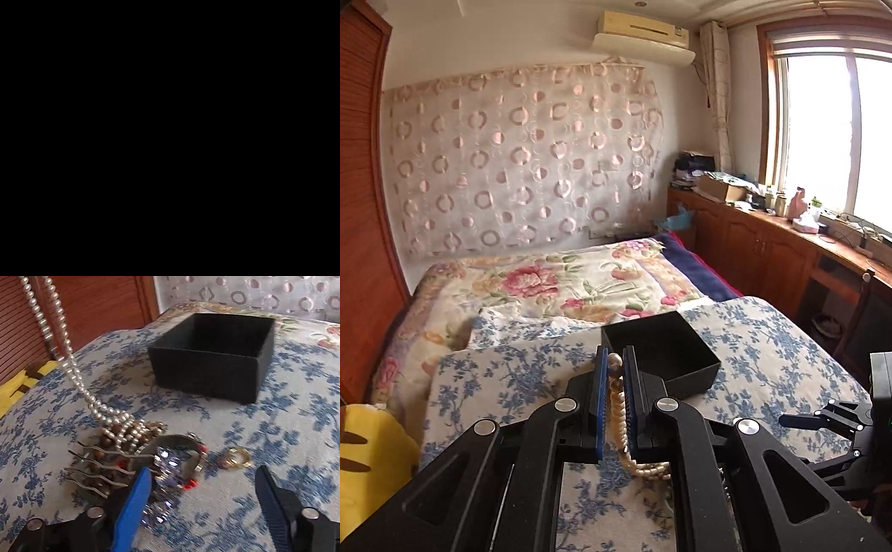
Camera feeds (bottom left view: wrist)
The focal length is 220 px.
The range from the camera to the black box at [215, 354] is 20.5 cm.
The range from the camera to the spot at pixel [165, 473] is 16.0 cm.
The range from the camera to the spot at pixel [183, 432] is 21.5 cm.
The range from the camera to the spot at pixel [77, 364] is 40.7 cm.
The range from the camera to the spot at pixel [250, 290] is 172.8 cm.
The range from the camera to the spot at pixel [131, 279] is 116.1 cm.
